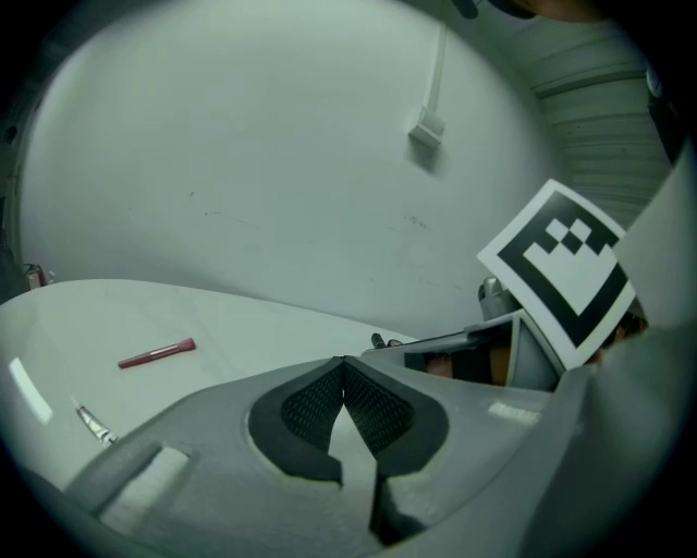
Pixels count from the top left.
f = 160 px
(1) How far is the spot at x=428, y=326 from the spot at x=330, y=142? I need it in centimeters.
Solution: approximately 64.3 centimeters
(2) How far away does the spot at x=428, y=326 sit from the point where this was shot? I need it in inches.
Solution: approximately 21.6 inches
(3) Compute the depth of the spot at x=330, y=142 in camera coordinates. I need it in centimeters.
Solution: approximately 32.8 centimeters
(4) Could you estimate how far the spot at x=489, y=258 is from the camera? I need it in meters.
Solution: approximately 0.061 meters
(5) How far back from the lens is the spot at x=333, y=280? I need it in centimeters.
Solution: approximately 42.4 centimeters
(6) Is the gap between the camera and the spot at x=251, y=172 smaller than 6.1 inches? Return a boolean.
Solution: false
